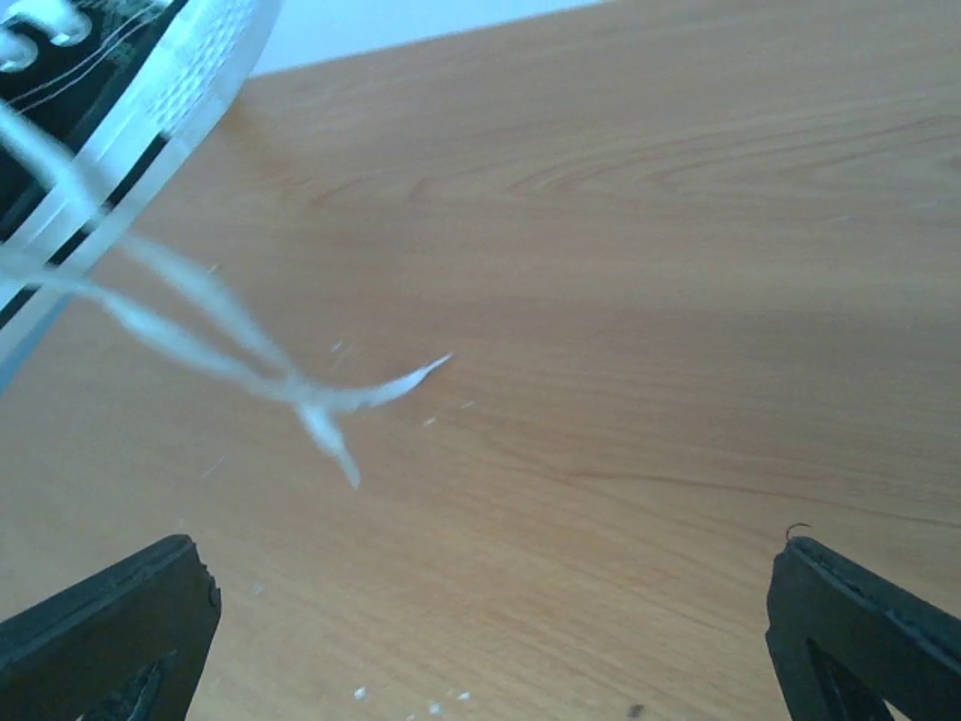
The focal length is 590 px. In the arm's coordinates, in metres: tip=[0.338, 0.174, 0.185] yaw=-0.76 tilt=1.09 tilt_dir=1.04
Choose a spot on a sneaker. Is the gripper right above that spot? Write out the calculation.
Sneaker: pixel (125, 81)
Spot straight below the gripper: (670, 677)
Offset right in the picture ≈ -0.098 m
Offset up in the picture ≈ 0.138 m
Picture right, in the arm's axes = (cos(yaw), sin(yaw)) = (cos(-0.76), sin(-0.76)) = (0.725, -0.689)
Picture up, in the arm's axes = (-sin(yaw), cos(yaw)) = (0.689, 0.725)
Move = offset right * picture right + offset up * picture up = -0.098 * (0.725, -0.689) + 0.138 * (0.689, 0.725) = (0.024, 0.168) m
Goal = tip + move = (0.338, 0.174) + (0.024, 0.168) = (0.362, 0.342) m
Distance to move = sqrt(0.024^2 + 0.168^2) = 0.170 m
Lined up (within 0.02 m)? 0.170 >= 0.02, so no
